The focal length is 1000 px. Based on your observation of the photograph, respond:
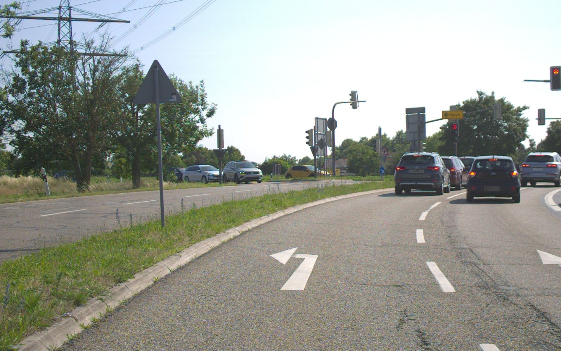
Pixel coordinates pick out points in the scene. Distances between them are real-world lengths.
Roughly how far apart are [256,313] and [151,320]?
1.05 metres

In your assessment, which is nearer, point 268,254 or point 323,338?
point 323,338

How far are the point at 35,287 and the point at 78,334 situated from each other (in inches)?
71.1

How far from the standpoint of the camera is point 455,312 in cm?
950

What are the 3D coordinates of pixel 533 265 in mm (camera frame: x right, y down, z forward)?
(3446, 1252, 13557)

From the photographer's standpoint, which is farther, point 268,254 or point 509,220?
point 509,220

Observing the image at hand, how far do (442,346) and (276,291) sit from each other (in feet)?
10.7

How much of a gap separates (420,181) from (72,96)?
14910 mm

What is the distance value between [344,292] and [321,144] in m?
57.3

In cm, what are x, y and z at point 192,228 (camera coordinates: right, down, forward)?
(-149, 97, 1734)

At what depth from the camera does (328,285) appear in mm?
11401

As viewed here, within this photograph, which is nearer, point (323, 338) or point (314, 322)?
point (323, 338)

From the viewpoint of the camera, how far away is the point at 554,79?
56.6m

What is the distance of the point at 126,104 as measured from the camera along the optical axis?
42.3m

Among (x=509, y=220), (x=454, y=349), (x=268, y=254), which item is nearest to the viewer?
(x=454, y=349)

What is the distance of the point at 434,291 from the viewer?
10907mm

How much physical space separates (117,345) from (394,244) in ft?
29.7

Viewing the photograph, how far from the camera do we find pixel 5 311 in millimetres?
8354

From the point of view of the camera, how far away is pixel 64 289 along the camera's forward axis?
9442 mm

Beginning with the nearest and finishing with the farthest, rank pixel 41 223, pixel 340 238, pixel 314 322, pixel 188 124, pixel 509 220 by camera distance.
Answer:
pixel 314 322
pixel 340 238
pixel 41 223
pixel 509 220
pixel 188 124

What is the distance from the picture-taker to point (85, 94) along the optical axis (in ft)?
141

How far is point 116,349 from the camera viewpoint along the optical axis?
7672 mm

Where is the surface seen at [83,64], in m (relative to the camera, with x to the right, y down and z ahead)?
(-8.09, -4.43, 41.54)
